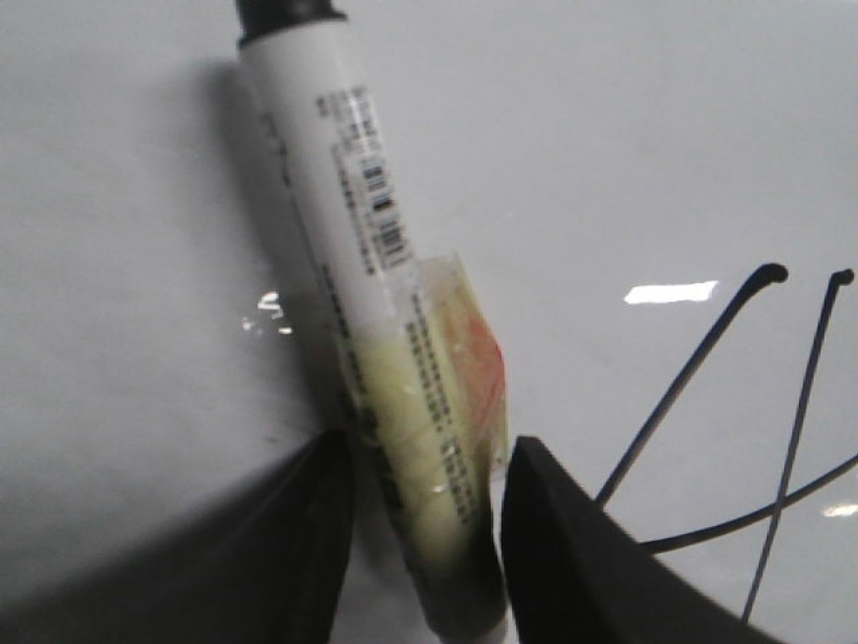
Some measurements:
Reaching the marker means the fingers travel 1 mm to the left, 25 mm up and 4 mm back.
